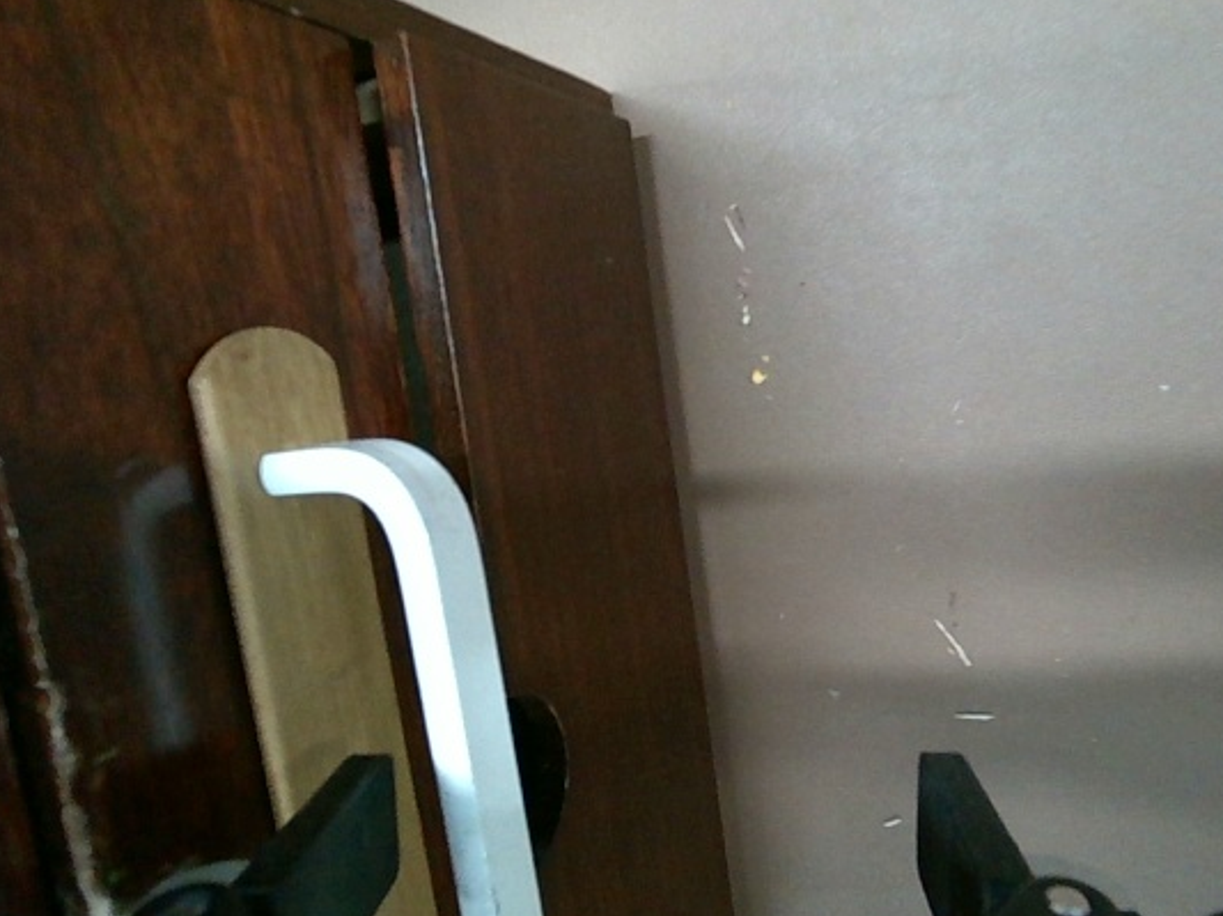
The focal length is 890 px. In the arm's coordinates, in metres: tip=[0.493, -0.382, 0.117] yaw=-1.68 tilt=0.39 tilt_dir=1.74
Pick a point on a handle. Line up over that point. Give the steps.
Handle: at (423, 515)
Going straight down, the gripper lands at: (829, 563)
Offset right in the picture ≈ -0.027 m
Offset up in the picture ≈ 0.054 m
Picture right, in the arm's axes = (cos(yaw), sin(yaw)) = (cos(-1.68), sin(-1.68)) = (-0.109, -0.994)
Picture up, in the arm's axes = (-sin(yaw), cos(yaw)) = (0.994, -0.109)
Move = offset right · picture right + offset up · picture up = -0.027 · (-0.109, -0.994) + 0.054 · (0.994, -0.109) = (0.057, 0.021) m
Goal = tip + move = (0.493, -0.382) + (0.057, 0.021) = (0.550, -0.361) m
Length of the move = √(0.057² + 0.021²) = 0.061 m
Lined up already (within 0.02 m)? 0.061 ≥ 0.02, so no
